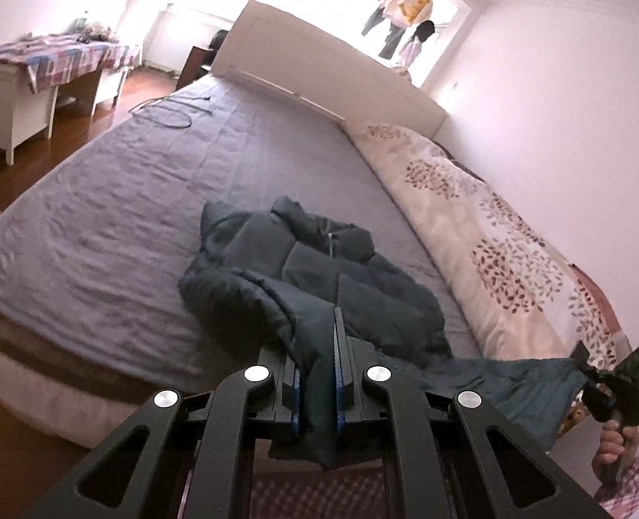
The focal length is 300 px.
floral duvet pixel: (491,236)
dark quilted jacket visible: yes
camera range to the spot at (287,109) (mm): 1580
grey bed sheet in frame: yes
